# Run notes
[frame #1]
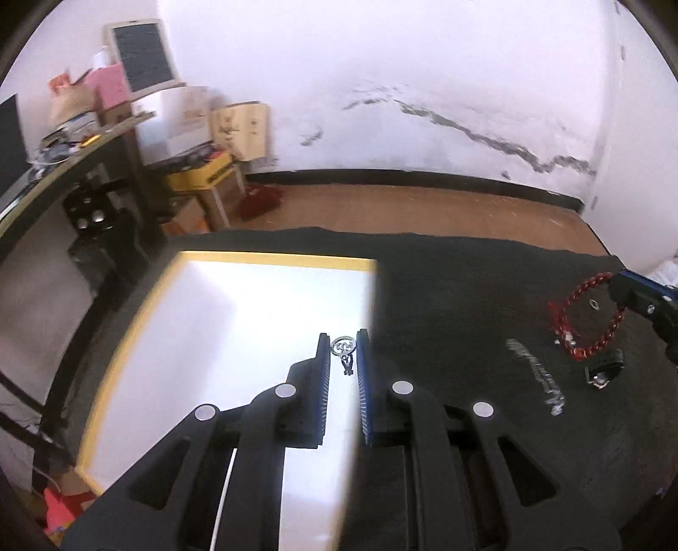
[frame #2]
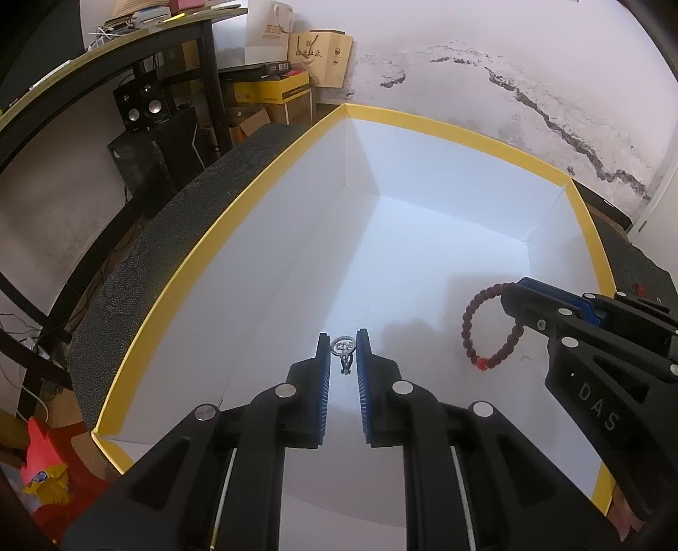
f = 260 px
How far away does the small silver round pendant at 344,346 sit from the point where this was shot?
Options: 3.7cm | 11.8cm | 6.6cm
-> 11.8cm
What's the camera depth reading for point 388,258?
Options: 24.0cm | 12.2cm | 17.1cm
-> 24.0cm
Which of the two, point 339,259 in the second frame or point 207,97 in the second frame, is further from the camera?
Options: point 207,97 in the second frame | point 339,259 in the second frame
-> point 207,97 in the second frame
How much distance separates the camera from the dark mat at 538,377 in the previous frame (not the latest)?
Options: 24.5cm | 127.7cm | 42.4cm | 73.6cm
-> 24.5cm
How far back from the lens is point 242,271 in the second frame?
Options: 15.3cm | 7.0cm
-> 15.3cm
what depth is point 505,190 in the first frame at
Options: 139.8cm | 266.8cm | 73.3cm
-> 139.8cm
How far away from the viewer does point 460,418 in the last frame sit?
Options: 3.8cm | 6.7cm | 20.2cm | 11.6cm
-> 6.7cm
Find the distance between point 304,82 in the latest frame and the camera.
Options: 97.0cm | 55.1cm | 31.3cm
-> 97.0cm
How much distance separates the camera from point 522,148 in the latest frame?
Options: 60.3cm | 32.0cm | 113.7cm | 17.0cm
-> 113.7cm
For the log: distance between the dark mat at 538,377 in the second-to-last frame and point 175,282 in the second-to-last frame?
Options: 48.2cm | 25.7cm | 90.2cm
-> 48.2cm
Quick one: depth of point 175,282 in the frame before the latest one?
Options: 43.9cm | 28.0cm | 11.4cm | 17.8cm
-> 28.0cm
